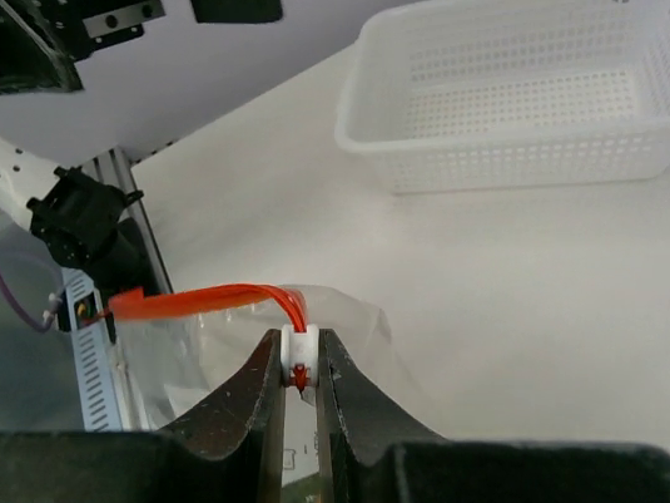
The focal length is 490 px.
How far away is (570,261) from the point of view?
1.518ft

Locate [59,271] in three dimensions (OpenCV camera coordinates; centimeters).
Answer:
(-37.4, 2.7, 64.6)

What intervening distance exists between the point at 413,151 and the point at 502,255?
0.439 ft

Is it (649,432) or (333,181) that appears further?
(333,181)

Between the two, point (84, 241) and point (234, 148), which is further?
point (234, 148)

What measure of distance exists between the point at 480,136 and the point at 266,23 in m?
0.28

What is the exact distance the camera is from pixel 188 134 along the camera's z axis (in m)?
0.85

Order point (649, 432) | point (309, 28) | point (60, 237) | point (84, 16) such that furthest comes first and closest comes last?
point (309, 28) > point (60, 237) > point (649, 432) > point (84, 16)

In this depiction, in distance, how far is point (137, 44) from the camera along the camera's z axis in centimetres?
72.7

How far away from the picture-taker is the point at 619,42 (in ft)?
1.94

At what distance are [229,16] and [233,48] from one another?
2.021 feet

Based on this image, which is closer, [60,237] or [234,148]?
[60,237]

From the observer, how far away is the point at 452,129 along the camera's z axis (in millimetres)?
614

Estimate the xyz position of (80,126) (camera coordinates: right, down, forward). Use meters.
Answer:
(-0.400, -0.197, 0.760)

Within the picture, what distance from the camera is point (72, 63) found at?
161mm

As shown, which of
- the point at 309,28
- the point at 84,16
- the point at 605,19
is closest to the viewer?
the point at 84,16

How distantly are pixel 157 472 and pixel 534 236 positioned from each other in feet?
1.65

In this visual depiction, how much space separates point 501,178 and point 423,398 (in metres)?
0.24

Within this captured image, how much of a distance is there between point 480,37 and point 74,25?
522 mm

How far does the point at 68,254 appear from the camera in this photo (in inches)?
19.72

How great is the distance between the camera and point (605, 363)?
39.8cm

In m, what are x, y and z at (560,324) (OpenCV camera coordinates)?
(0.194, 0.063, 0.428)

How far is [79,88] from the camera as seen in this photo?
0.16 meters
